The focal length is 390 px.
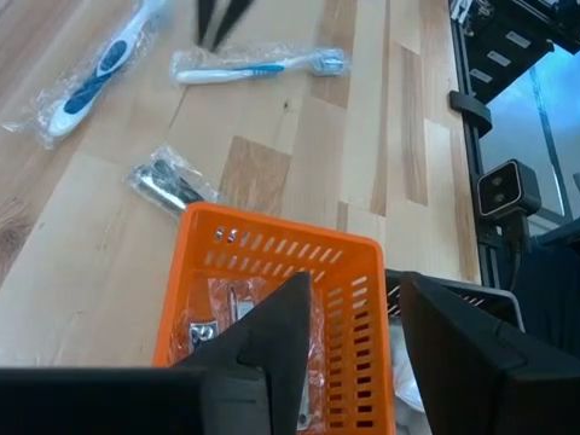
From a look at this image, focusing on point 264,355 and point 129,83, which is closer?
point 264,355

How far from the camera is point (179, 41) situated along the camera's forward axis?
1.070ft

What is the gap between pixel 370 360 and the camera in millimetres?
206

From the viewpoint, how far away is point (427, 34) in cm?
48.6

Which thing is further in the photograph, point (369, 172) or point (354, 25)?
point (354, 25)

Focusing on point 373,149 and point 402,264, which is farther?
point 373,149

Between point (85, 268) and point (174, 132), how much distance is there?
0.366 feet

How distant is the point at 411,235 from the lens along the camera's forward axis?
0.33 m

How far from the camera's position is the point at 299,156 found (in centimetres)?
31.8

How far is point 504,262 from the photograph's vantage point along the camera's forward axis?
13.18 inches

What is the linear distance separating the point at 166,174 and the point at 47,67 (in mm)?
107

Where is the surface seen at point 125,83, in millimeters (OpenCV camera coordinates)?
(-116, -95, 290)

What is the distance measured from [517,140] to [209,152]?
8.046ft

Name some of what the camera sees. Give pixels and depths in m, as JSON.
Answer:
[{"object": "small silvery packet", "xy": [169, 183], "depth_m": 0.265}, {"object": "orange tray", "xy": [348, 265], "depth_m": 0.240}]

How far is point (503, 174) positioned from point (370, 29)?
227mm

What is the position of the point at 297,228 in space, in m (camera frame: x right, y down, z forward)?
(0.005, 0.006, 0.218)

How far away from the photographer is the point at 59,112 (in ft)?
0.85

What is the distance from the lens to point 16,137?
24.7 cm
